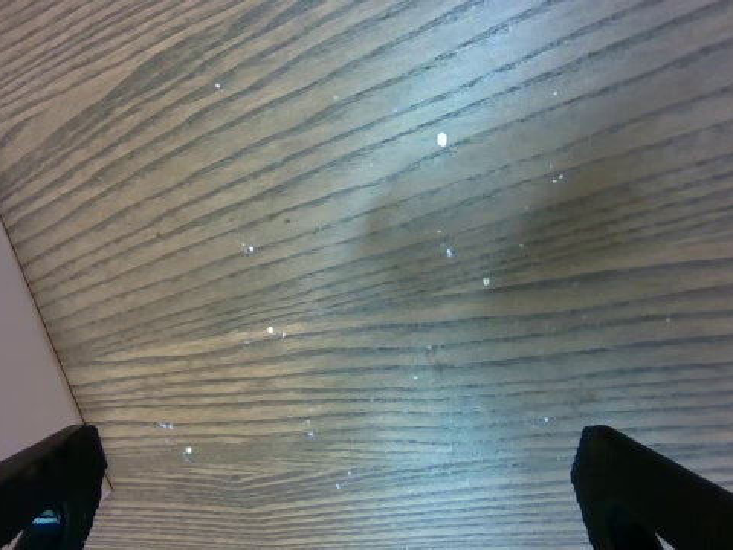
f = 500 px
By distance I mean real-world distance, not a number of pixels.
If I drew a straight line from point (x=289, y=397) to point (x=715, y=86), how long would it be?
=> 0.188 m.
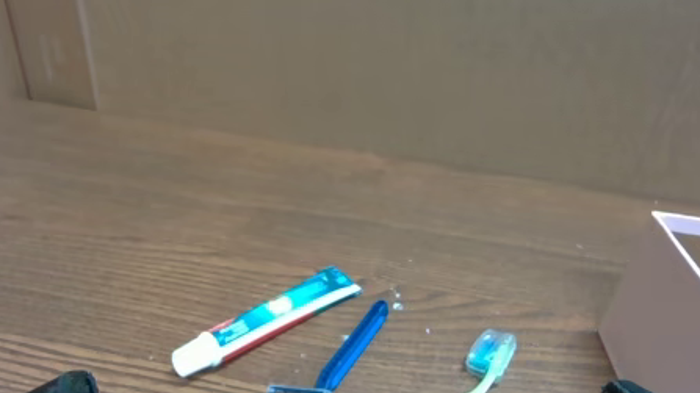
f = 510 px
If I drew a straight line from point (x=530, y=183) to point (x=209, y=243), how long would it be?
=> 0.369 m.
